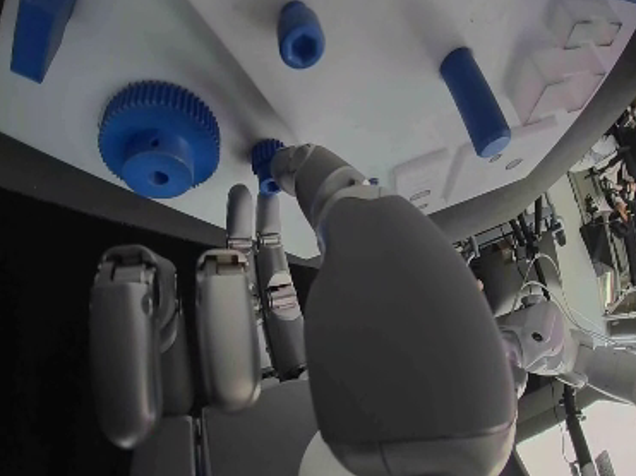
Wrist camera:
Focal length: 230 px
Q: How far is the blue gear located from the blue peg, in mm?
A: 130 millimetres
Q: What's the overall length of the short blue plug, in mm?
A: 17 millimetres
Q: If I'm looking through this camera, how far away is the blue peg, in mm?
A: 72 millimetres
